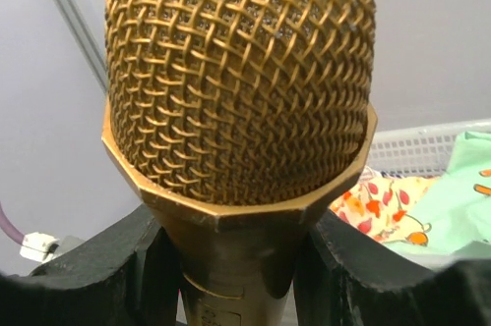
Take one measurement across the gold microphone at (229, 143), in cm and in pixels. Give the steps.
Real size ~ 5.2 cm
Edges: (104, 143), (369, 143)
Size in pixels = 369 - 104 = 265 px
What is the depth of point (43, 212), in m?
0.860
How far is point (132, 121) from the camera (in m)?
0.073
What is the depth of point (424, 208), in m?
0.536
